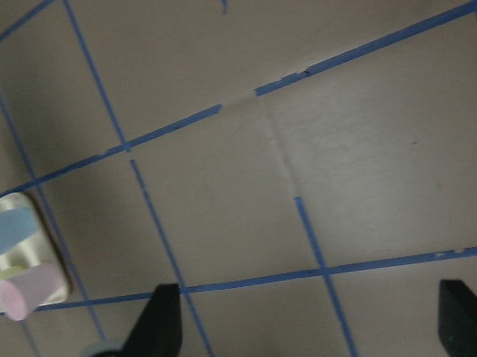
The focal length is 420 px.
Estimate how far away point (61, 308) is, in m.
0.807
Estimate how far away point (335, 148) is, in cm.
48.2
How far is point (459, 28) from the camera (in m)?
0.396
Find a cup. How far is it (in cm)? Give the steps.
Pixel: (5, 229)
Opposite edges: (1, 211), (11, 248)
Size in the image = √((11 − 1)² + (248 − 211)²) = 38 px
Actual size ≈ 6.6 cm
Distance = focal length × actual size / size in the image = 420 × 6.6 / 38 = 72.9 cm
